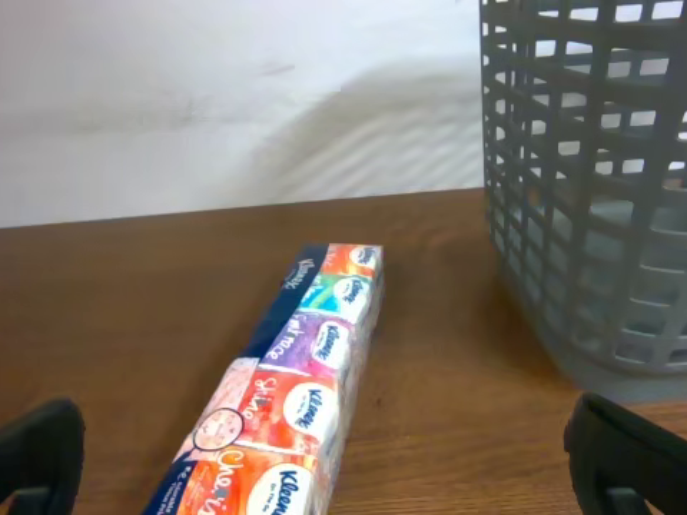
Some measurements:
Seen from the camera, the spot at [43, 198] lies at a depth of 60 cm.
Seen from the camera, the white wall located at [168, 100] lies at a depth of 55 cm.
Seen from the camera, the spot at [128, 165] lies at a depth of 58 cm.
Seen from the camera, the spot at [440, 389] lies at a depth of 32 cm.
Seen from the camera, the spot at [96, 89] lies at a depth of 54 cm.
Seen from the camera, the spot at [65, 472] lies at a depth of 8 cm.
